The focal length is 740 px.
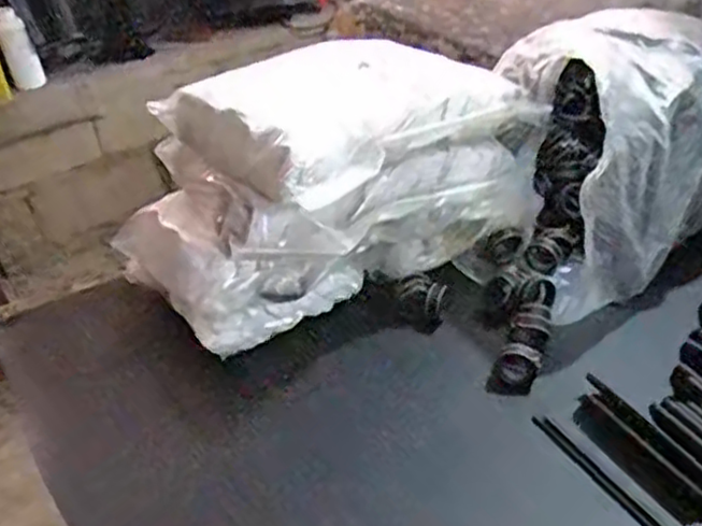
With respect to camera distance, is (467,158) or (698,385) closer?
(698,385)

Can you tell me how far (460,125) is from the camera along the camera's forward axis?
0.596 meters

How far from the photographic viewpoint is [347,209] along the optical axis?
58.2 centimetres

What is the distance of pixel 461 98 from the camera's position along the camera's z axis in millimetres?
591

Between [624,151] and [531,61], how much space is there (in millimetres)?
134

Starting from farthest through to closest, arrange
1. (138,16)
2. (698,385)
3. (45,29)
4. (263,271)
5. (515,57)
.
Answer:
(138,16)
(45,29)
(515,57)
(263,271)
(698,385)

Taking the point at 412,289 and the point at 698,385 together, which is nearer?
the point at 698,385

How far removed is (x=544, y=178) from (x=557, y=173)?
1.4 cm

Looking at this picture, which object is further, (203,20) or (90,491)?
(203,20)

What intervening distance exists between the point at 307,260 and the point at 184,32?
2401 millimetres

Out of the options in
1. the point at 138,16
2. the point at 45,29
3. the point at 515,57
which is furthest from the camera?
the point at 138,16

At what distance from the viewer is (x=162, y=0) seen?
2572 mm

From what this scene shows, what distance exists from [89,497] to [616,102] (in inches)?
20.81

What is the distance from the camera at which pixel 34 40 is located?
2.027 metres

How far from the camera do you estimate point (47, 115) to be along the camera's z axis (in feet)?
7.453

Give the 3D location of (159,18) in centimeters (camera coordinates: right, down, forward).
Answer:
(-67.5, -86.1, 260.4)

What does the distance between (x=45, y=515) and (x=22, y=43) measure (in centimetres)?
129.2

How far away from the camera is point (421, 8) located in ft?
4.331

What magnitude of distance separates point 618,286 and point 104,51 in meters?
2.466

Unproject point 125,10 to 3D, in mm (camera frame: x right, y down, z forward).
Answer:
(-789, -883, 2579)

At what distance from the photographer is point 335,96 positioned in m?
0.606

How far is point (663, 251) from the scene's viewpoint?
0.611 meters

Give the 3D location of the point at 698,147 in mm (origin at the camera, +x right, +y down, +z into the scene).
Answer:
(276, -91, 588)
